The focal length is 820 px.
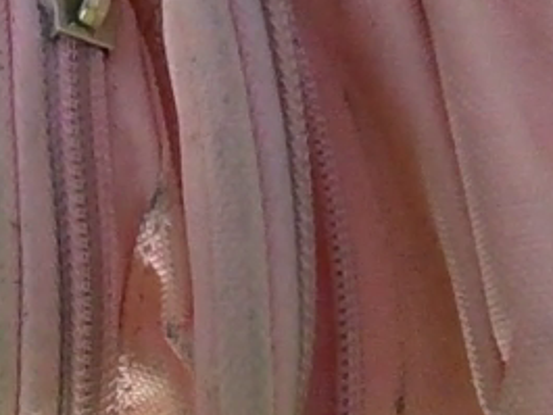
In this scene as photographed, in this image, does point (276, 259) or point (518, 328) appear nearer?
point (276, 259)

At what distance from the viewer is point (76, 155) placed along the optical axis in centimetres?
9.8

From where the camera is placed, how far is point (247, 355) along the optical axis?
0.082 metres

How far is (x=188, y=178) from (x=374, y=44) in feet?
0.152

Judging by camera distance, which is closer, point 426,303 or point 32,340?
point 32,340

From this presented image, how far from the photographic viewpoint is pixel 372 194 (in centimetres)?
11.6

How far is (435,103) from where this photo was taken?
118 mm

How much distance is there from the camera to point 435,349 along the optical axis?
0.118 m

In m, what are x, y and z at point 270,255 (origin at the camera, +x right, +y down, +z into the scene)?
(-0.001, 0.005, 0.086)

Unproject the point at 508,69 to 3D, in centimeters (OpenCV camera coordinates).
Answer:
(3.2, -1.9, 11.5)

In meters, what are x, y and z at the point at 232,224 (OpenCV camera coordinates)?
(-0.005, 0.002, 0.083)

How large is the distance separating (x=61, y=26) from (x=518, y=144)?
62 millimetres

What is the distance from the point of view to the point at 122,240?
0.330 feet

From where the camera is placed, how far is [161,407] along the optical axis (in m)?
0.098

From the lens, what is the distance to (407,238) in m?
0.118

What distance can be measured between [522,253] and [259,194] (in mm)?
44

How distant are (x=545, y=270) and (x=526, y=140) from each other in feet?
0.058

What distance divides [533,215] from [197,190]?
5.1cm

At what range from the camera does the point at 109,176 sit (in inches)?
3.94
